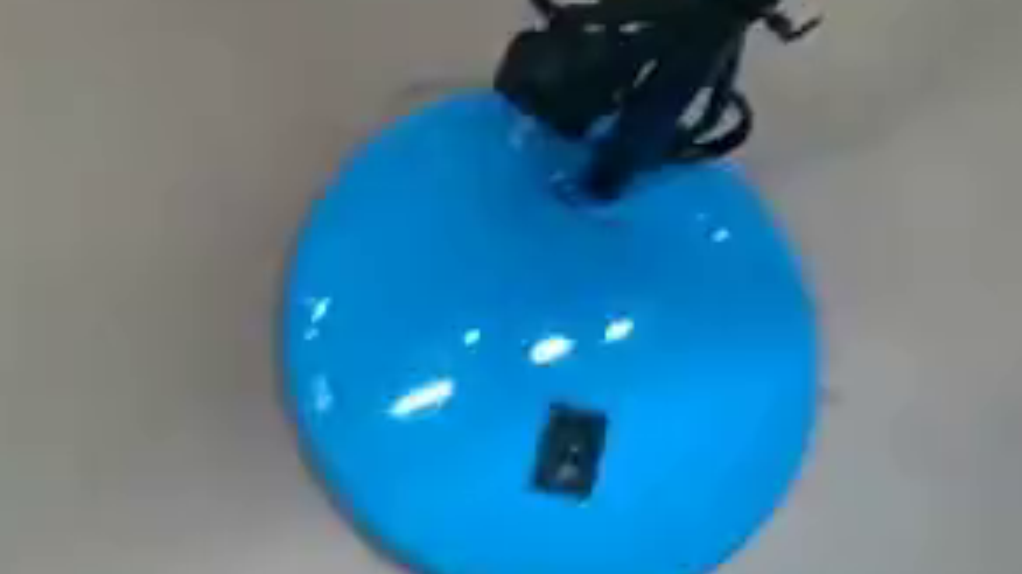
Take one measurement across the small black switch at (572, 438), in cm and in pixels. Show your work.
Real span ≈ 2.0 cm
Edge pixels: (559, 493), (580, 408)
Span in the image = √((580 - 559)² + (493 - 408)²) = 88 px
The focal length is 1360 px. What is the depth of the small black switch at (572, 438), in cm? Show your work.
Depth = focal length · real span / span in the image = 1360 · 2.0 / 88 = 30.9 cm
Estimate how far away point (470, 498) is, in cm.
32.6
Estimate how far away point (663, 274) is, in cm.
35.5
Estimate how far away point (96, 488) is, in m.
0.318
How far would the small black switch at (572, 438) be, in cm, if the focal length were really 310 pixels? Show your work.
Depth = focal length · real span / span in the image = 310 · 2.0 / 88 = 7.0 cm
